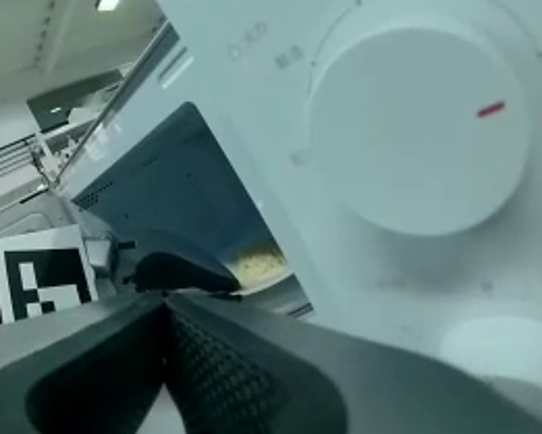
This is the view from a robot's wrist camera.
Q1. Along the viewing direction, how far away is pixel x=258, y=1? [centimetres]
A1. 6.5 centimetres.

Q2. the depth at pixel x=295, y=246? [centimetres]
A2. 15.5 centimetres.

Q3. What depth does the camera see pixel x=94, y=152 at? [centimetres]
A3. 22.2 centimetres.

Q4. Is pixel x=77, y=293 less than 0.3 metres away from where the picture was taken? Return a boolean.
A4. True

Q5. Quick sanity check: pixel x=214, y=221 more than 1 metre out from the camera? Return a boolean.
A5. False

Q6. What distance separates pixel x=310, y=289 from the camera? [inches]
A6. 6.5 inches.

